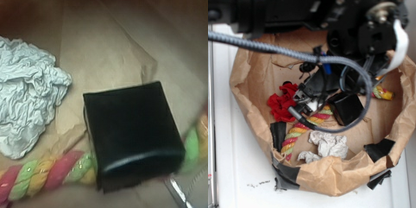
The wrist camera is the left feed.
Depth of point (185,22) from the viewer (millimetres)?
Depth: 161 mm.

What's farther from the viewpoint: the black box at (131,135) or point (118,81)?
Probably point (118,81).

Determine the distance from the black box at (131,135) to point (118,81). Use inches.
Around 1.8 in, point to point.

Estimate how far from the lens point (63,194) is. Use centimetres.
I'd estimate 15.9 cm.

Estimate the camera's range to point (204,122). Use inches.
The depth is 5.9 in.

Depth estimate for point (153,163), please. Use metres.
Its depth is about 0.127 m.

